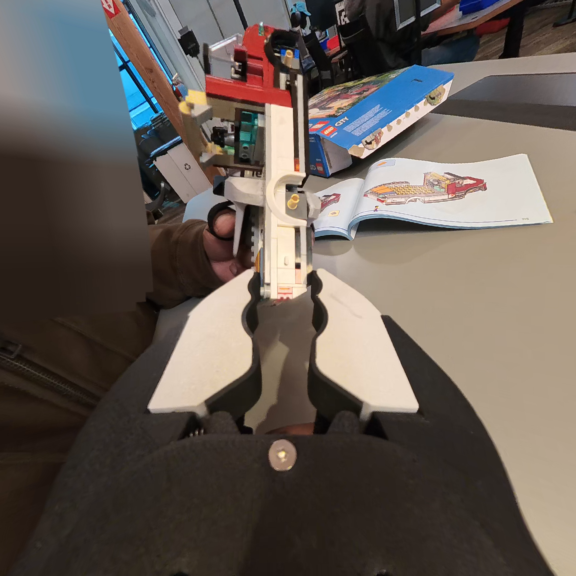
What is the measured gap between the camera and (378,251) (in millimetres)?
270

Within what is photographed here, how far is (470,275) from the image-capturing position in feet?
0.68

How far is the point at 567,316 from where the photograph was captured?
0.524ft

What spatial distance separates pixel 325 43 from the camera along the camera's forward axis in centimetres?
324.4

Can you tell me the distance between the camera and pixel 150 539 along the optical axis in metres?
0.04

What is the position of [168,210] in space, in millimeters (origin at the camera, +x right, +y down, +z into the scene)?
(-1891, -1225, 3832)

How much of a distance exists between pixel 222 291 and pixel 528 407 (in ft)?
0.60

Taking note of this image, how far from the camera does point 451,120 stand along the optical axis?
401 mm

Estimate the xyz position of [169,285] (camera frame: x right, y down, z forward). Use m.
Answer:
(-0.165, -0.003, 0.335)

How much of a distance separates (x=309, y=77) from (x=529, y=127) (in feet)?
12.92

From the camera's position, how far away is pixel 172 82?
2.26 metres

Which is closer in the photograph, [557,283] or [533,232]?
[557,283]

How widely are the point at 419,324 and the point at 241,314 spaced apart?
0.16 m

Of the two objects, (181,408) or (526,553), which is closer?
(526,553)

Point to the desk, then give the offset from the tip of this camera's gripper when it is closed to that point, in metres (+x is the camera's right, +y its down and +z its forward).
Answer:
[436,311], offset (0.122, 0.028, 0.053)

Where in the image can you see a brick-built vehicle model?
(280, 187)

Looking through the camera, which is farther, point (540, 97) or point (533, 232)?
point (540, 97)

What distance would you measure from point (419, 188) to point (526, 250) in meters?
0.12

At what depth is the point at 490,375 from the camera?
6.13 inches
